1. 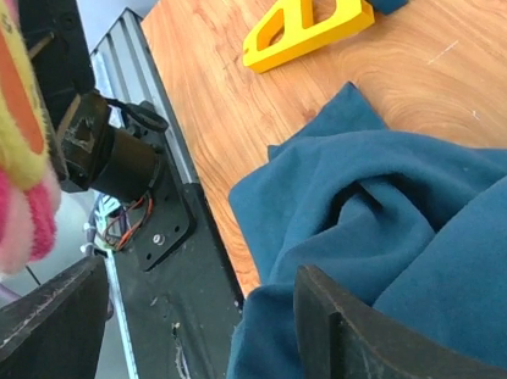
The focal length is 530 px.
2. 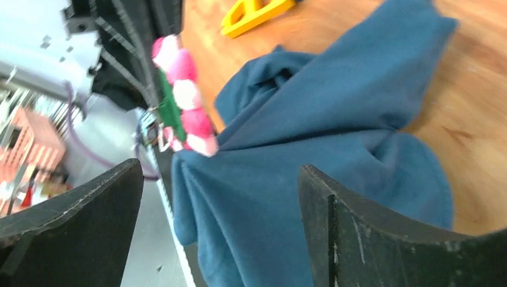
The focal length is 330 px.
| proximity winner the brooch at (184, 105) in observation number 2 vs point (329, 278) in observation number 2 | Point (329, 278) in observation number 2 |
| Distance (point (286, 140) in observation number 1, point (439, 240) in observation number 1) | 24.2 cm |
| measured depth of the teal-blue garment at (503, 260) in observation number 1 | 17.1 cm |
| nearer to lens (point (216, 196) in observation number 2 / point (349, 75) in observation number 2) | Point (216, 196) in observation number 2 |
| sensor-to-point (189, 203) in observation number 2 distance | 20.0 cm |
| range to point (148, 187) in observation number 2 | 53.8 cm |
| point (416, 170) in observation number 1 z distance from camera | 21.8 cm |
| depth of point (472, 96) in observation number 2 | 29.1 cm |
